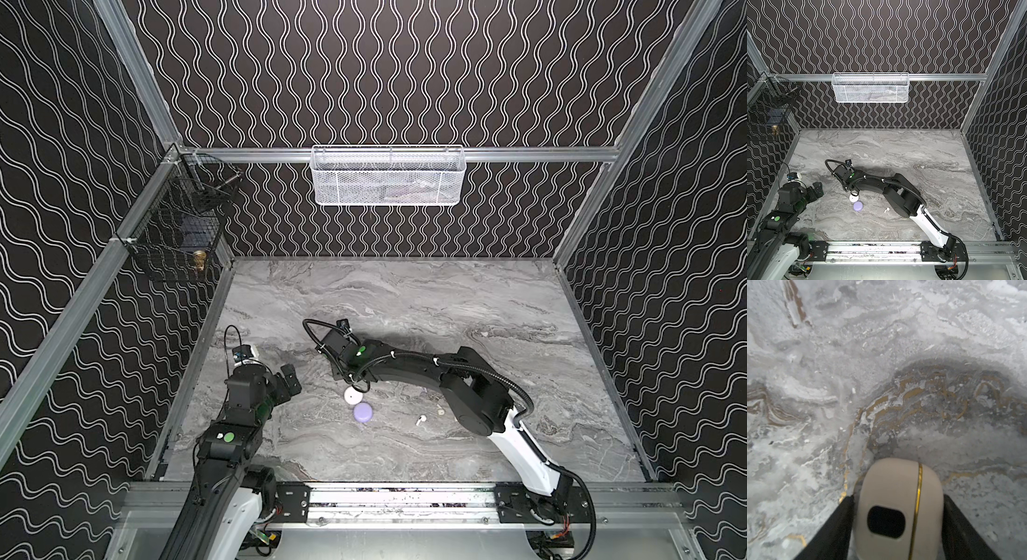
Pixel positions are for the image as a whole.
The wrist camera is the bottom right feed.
Give me the fingertip distance to the cream charging case at pixel (888, 483).
Answer:
20 mm
